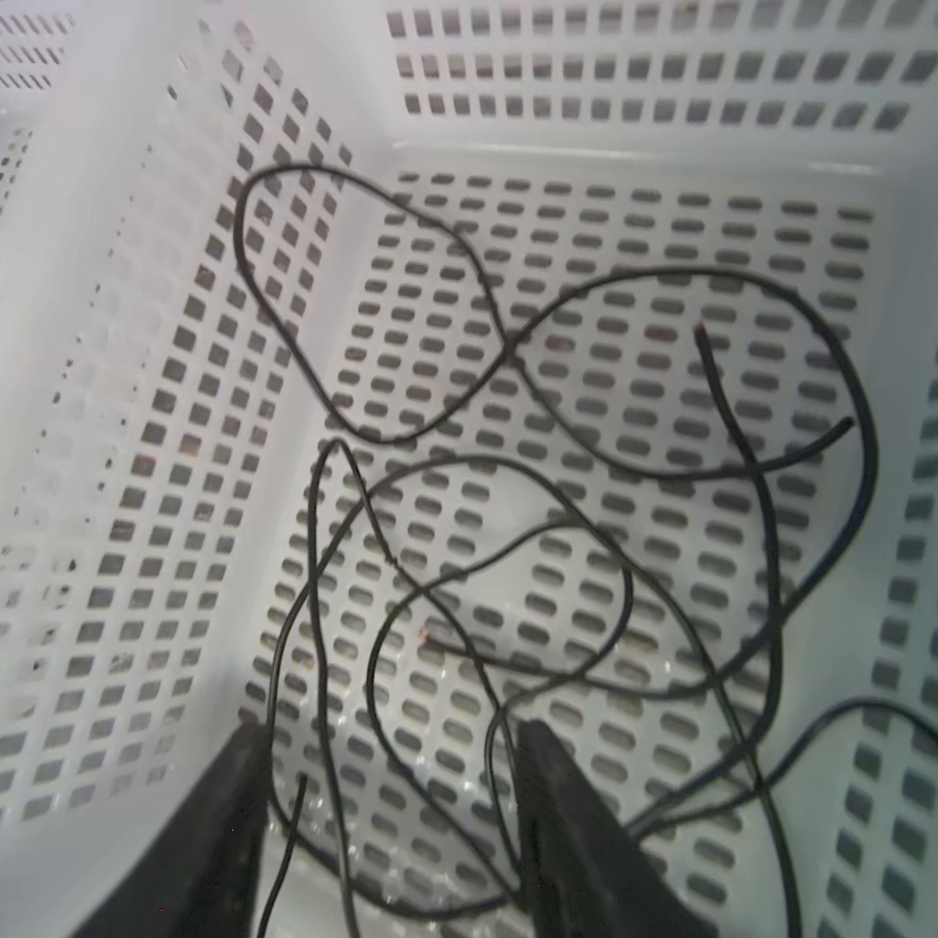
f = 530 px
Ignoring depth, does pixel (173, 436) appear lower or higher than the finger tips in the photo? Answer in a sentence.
In the photo, pixel (173, 436) appears higher than the finger tips.
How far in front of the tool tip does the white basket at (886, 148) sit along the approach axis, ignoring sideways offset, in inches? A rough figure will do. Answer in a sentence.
Measured along the approach axis, the fingertips are short of the white basket at (886, 148) by 5 in.
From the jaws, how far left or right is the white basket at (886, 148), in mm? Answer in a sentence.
Lining my fingers up with the white basket at (886, 148) takes a sideways move of 152 mm right.
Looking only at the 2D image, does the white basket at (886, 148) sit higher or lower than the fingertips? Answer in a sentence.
The white basket at (886, 148) is higher in the 2D image.
